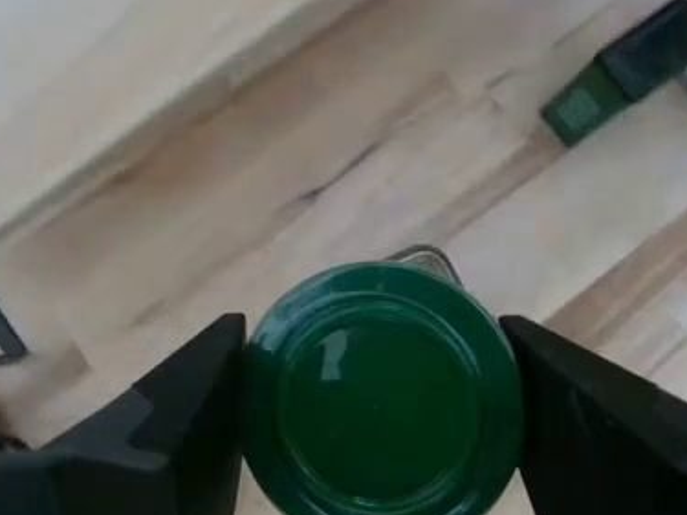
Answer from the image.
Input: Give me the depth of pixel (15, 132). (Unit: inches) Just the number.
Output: 7.8
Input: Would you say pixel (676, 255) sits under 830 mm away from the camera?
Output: yes
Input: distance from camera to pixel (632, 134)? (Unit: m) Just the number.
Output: 0.357
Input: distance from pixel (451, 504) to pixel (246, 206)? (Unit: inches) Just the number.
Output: 10.9
